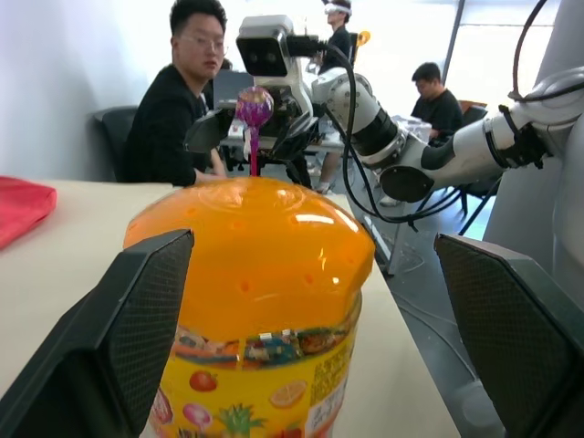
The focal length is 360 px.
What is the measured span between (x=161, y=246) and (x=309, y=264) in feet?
0.279

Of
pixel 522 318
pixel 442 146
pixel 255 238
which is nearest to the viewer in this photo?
pixel 522 318

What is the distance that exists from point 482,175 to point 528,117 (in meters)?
0.079

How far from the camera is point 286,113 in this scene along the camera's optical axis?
32.1 cm

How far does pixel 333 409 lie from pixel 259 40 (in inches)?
10.70

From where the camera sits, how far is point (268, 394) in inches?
6.38

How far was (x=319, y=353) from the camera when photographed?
6.50 inches

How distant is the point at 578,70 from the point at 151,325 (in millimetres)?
422

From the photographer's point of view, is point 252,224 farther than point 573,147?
No

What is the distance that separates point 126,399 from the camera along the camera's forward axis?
0.063m

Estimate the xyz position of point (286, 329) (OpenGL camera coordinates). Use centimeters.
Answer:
(-0.2, -4.6, -15.1)

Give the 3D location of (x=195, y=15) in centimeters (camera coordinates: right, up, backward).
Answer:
(-27.0, 58.5, -102.0)

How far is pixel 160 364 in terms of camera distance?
7.8 cm

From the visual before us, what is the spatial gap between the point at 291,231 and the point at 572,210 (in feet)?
0.953

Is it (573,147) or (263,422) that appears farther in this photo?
(573,147)

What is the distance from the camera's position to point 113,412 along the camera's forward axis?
0.201 feet

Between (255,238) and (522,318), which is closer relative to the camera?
(522,318)

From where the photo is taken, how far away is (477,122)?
0.407 meters

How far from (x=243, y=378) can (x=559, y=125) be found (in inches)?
14.42

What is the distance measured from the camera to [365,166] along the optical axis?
47.4 centimetres

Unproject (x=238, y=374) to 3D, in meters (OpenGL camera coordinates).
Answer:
(-0.022, -0.067, -0.154)

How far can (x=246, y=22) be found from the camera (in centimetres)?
30.0

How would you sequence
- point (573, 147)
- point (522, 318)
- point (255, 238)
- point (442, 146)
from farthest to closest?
point (442, 146) → point (573, 147) → point (255, 238) → point (522, 318)
